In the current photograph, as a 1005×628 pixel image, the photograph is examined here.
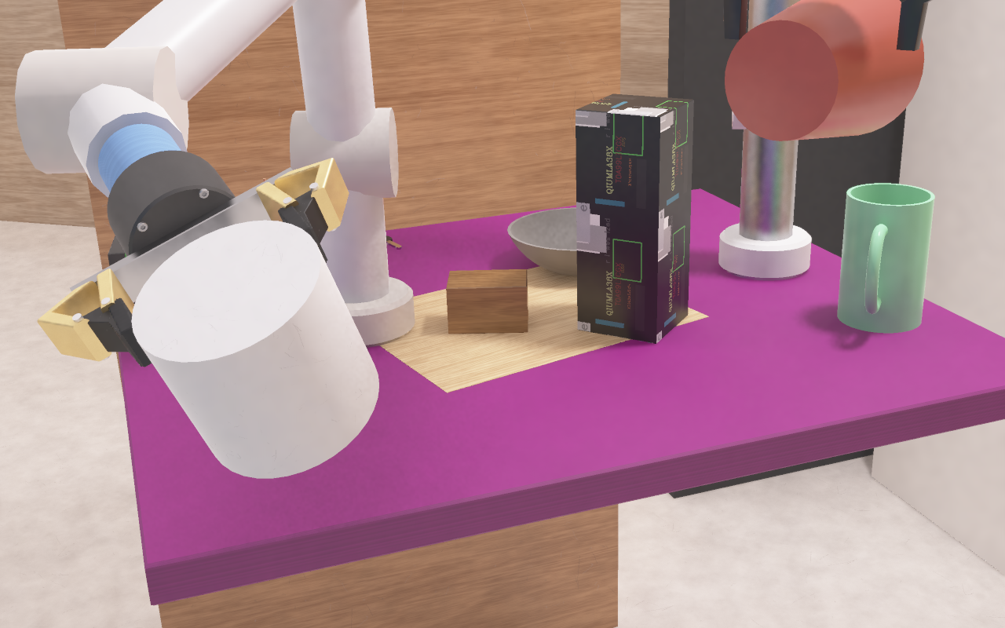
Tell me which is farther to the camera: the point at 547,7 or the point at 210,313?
the point at 547,7

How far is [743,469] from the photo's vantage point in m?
0.824

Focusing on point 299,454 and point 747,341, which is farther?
point 747,341

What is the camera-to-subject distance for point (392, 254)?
48.40 inches

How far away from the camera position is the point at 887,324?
986mm

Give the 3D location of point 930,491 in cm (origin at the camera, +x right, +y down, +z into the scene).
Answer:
(81.7, 33.9, 222.4)

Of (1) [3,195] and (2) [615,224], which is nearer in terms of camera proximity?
(2) [615,224]

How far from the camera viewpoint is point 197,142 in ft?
4.802

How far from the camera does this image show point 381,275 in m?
1.002

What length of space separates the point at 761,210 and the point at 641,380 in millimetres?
282

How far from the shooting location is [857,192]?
100.6 cm

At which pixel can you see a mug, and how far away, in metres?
(885, 257), 0.965 metres

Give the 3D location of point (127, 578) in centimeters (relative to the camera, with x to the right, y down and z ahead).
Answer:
(-69.2, 48.8, 214.7)

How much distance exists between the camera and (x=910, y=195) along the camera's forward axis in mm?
1002

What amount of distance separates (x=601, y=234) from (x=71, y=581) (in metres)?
1.567

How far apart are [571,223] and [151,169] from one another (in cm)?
68.2

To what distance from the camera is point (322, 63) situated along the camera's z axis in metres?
0.907

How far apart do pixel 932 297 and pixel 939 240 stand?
10.9 cm
